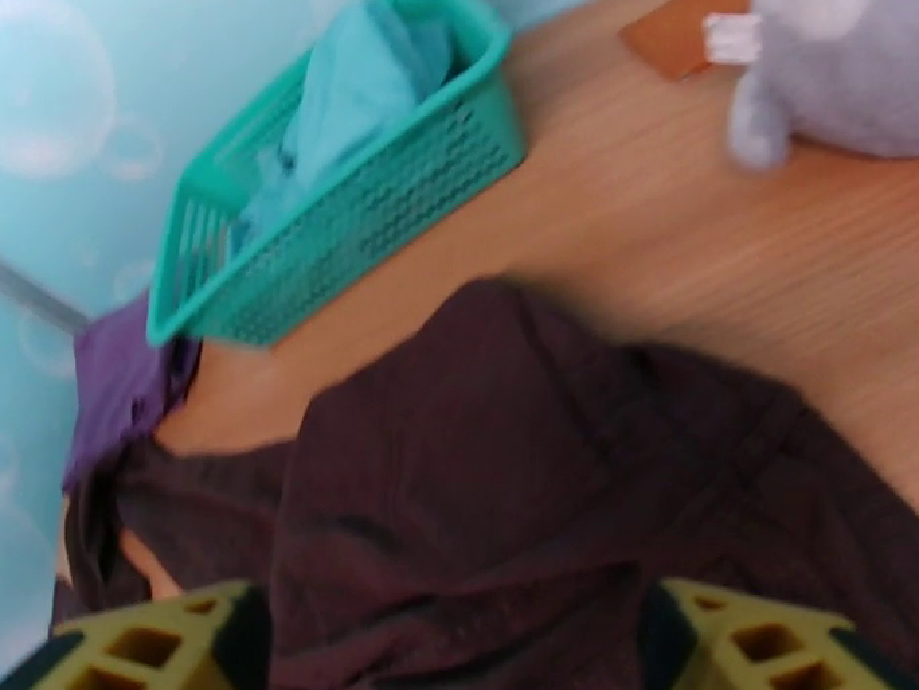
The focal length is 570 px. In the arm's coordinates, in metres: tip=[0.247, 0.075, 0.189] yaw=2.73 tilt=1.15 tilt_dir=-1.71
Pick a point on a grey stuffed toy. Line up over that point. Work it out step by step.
Grey stuffed toy: pixel (844, 73)
Spot straight below the gripper: (667, 629)
Error right in the picture ≈ 0.163 m
Error up in the picture ≈ 0.200 m
Picture right, in the arm's axes = (cos(yaw), sin(yaw)) = (cos(2.73), sin(2.73)) = (-0.916, 0.400)
Picture up, in the arm's axes = (-sin(yaw), cos(yaw)) = (-0.400, -0.916)
Move = error right · picture right + error up · picture up = 0.163 · (-0.916, 0.400) + 0.200 · (-0.400, -0.916) = (-0.229, -0.118) m
New position = tip + move = (0.247, 0.075) + (-0.229, -0.118) = (0.018, -0.043) m
Length of the move = √((-0.229)² + (-0.118)²) = 0.258 m
Already lined up (within 0.02 m)? 0.258 ≥ 0.02, so no
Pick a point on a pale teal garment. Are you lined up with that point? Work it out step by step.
Pale teal garment: pixel (347, 85)
Spot straight below the gripper: (667, 629)
Error right in the picture ≈ -0.130 m
Error up in the picture ≈ 0.365 m
Picture right, in the arm's axes = (cos(yaw), sin(yaw)) = (cos(2.73), sin(2.73)) = (-0.916, 0.400)
Picture up, in the arm's axes = (-sin(yaw), cos(yaw)) = (-0.400, -0.916)
Move = error right · picture right + error up · picture up = -0.130 · (-0.916, 0.400) + 0.365 · (-0.400, -0.916) = (-0.027, -0.386) m
New position = tip + move = (0.247, 0.075) + (-0.027, -0.386) = (0.220, -0.311) m
Length of the move = √((-0.027)² + (-0.386)²) = 0.387 m
Lined up (within 0.02 m)? 0.387 ≥ 0.02, so no
